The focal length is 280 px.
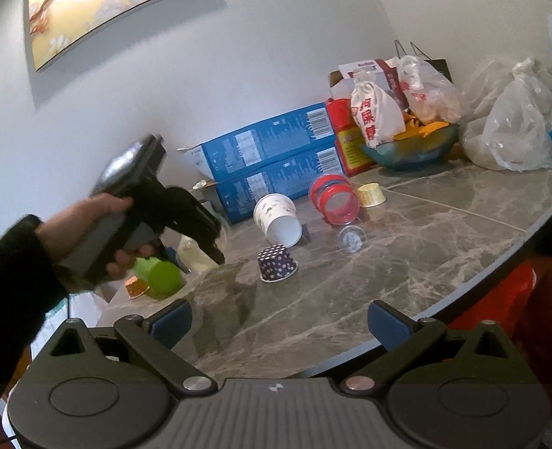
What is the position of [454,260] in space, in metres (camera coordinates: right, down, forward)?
(0.167, 0.032, 0.220)

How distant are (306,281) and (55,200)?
3.178 ft

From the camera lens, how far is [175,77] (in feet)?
2.51

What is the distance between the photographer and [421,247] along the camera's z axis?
266mm

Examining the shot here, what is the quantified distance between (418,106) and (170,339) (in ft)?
1.94

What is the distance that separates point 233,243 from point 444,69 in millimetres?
898

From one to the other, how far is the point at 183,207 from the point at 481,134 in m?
0.49

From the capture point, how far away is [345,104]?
0.66 metres

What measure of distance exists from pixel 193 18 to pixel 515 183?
3.257 ft

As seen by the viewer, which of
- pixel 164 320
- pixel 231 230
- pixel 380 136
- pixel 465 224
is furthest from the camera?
pixel 231 230

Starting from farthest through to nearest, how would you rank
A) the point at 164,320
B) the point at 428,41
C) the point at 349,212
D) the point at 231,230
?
the point at 428,41 > the point at 231,230 > the point at 349,212 > the point at 164,320

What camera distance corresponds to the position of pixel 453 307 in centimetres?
17.9

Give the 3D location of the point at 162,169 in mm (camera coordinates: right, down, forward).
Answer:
(-366, -178, 831)

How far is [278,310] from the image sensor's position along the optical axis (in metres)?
0.26

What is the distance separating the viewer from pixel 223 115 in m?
0.82

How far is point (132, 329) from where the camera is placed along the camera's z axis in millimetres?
79

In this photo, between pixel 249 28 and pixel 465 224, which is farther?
pixel 249 28

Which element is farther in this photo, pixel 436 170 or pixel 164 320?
pixel 436 170

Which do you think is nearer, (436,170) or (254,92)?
(436,170)

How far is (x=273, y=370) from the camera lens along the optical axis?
0.623 feet

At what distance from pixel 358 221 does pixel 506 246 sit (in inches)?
8.80

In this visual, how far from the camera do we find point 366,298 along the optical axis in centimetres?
22.9

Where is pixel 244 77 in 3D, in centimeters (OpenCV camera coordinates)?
(-10.3, -47.7, 80.5)
